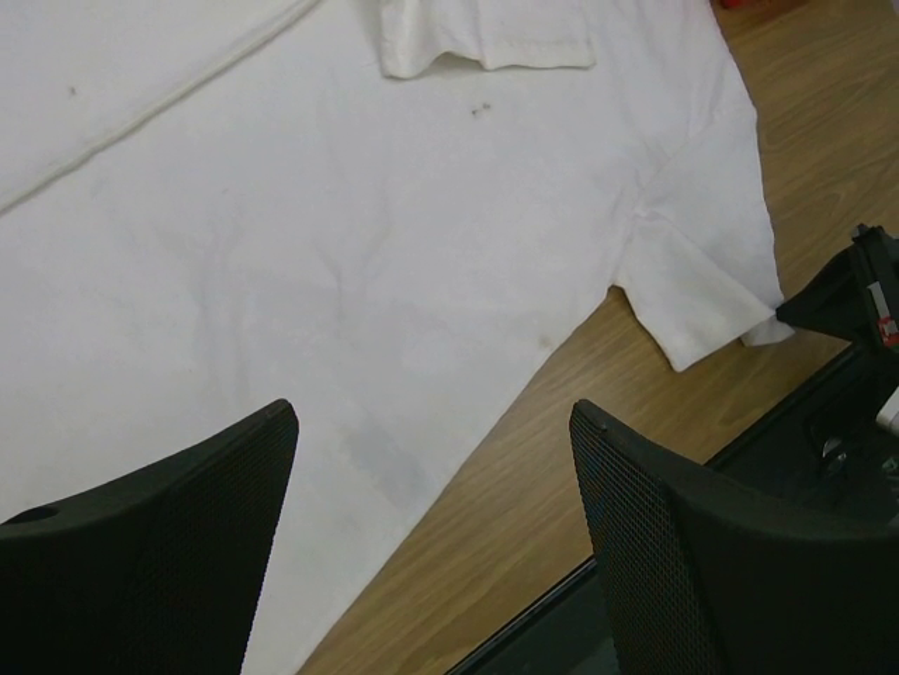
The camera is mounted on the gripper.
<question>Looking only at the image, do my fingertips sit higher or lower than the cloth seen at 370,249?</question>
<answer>In the image, the fingertips appear lower than the cloth seen at 370,249.</answer>
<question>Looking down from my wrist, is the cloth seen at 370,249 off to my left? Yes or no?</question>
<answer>Yes</answer>
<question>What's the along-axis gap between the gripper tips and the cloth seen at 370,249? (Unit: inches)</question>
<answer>7.4 inches along the approach axis.</answer>
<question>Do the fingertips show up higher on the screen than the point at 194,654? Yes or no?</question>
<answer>Yes.</answer>
